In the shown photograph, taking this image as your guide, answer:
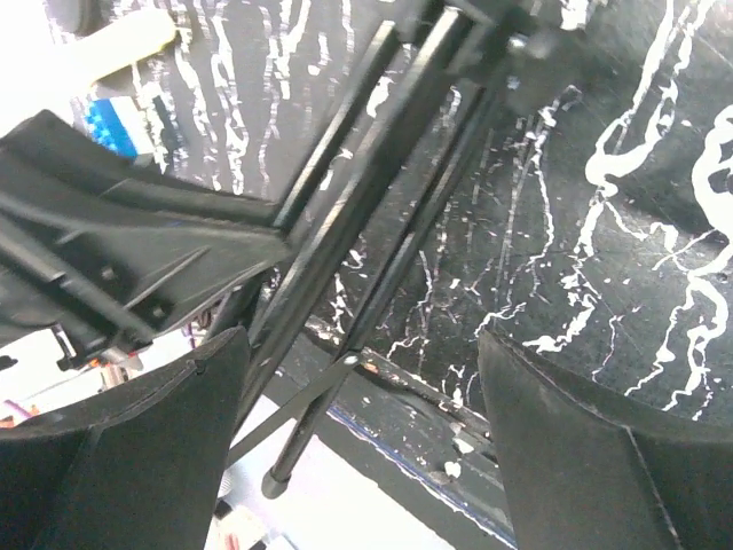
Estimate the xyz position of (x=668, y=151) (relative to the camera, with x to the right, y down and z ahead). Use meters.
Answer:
(0.122, -0.052, 0.180)

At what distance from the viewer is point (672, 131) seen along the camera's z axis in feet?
0.58

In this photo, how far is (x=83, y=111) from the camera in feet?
1.86

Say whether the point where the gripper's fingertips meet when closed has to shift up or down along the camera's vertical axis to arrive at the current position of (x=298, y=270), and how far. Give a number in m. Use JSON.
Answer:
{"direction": "up", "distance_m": 0.023}

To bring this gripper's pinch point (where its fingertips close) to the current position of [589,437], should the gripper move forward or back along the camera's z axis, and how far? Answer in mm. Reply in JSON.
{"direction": "back", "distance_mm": 74}

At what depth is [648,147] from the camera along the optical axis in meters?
0.18

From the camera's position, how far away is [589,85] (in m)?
0.19

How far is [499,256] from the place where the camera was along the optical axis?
9.80 inches

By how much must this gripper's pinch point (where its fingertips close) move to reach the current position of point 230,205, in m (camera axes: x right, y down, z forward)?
(-0.062, -0.054, 0.061)

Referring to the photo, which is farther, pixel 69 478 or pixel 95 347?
pixel 95 347

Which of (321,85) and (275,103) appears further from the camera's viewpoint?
(275,103)

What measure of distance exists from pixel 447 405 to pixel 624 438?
0.27 m

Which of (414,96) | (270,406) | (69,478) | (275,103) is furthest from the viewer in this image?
(270,406)

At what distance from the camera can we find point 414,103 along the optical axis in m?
0.14

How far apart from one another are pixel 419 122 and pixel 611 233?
114 millimetres

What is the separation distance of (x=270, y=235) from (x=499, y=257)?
0.13 m

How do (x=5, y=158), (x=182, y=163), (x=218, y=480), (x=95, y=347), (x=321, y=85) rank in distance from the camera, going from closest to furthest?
(x=218, y=480) → (x=5, y=158) → (x=95, y=347) → (x=321, y=85) → (x=182, y=163)

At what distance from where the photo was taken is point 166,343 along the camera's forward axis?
680mm

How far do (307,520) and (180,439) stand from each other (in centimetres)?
55.8

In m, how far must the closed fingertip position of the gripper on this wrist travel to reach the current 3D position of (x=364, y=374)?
0.24

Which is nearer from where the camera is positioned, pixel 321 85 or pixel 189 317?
pixel 189 317

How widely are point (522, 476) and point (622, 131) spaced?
15.3 centimetres

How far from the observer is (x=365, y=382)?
383 mm

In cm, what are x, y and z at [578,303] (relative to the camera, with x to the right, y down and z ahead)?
(10.8, 1.2, 22.8)

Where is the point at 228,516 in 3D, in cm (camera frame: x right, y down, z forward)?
(-25.1, 42.8, 80.7)

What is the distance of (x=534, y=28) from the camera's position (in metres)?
0.12

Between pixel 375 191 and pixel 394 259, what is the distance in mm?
48
